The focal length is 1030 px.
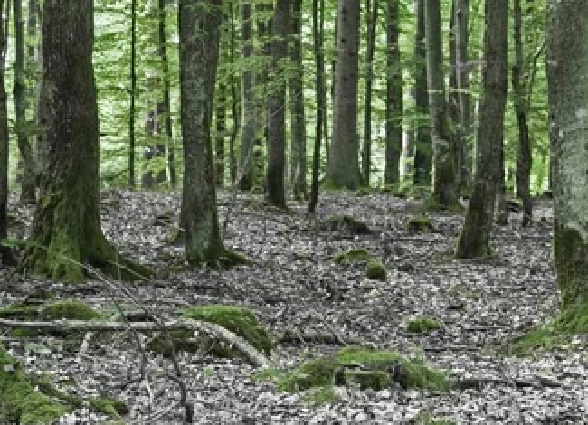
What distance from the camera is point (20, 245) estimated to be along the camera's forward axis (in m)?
10.5

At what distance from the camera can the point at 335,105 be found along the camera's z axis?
19.2m

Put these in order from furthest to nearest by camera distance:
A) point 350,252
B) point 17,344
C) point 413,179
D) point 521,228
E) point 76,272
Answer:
point 413,179, point 521,228, point 350,252, point 76,272, point 17,344

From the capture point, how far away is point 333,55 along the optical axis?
735 inches

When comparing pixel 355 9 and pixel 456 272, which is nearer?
pixel 456 272

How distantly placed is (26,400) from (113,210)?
1137 centimetres

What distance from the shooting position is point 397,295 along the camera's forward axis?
11.5 meters

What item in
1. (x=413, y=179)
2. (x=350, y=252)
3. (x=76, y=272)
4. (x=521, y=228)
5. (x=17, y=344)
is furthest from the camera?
(x=413, y=179)

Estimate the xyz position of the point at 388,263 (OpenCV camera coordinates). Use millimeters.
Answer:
(1236, 665, 13589)

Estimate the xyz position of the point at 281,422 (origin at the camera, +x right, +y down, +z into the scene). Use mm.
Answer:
(-74, 1205, 5942)

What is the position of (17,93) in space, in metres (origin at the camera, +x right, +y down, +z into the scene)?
(-3.31, -1.43, 12.14)

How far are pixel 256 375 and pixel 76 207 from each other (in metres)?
4.83

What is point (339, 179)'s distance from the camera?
21122 millimetres

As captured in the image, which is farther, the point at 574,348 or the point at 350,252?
the point at 350,252

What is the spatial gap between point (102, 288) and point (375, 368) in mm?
4045

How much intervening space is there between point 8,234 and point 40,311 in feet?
17.0

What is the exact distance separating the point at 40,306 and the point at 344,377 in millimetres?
2741

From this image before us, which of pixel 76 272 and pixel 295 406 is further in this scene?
pixel 76 272

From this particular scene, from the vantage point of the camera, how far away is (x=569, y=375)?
7.28 meters

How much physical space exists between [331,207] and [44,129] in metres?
7.92

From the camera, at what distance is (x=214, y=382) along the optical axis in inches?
271

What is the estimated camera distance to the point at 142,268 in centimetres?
1127

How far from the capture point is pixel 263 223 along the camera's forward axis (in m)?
16.2
